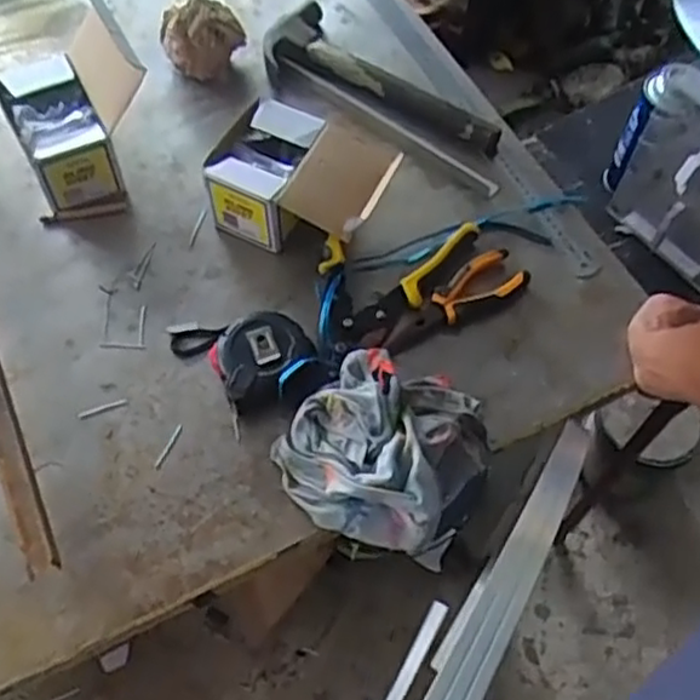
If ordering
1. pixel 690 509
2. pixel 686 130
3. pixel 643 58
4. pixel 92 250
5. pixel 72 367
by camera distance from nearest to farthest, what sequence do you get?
pixel 72 367, pixel 92 250, pixel 686 130, pixel 690 509, pixel 643 58

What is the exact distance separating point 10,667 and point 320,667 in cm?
81.1

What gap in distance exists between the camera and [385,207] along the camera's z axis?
82.2 cm

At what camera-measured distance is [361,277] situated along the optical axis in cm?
77.7

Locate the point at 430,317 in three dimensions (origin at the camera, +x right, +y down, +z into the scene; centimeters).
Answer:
(7.5, -3.0, 75.5)

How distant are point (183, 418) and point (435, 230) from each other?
0.32 meters

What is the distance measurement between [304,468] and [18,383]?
27.1cm

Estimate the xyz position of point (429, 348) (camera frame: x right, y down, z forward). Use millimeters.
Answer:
(73, -2, 742)

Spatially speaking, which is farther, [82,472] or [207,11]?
[207,11]

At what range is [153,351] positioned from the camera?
747 mm

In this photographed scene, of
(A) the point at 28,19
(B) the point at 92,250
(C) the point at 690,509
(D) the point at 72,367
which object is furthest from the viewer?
(C) the point at 690,509

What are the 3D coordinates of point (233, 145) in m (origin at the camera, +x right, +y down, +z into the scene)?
(-0.112, -0.195, 0.772)

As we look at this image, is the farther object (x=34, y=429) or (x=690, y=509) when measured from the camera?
(x=690, y=509)

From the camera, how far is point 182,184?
85.3 cm

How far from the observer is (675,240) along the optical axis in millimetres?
996

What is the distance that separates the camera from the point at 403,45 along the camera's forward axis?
951 mm

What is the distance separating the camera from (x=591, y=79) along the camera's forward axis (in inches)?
74.00

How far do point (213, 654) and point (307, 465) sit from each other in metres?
0.83

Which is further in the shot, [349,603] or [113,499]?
[349,603]

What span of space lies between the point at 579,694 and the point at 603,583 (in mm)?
198

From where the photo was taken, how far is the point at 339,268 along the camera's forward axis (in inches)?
30.49

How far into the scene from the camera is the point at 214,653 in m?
1.36

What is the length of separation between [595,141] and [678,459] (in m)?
0.54
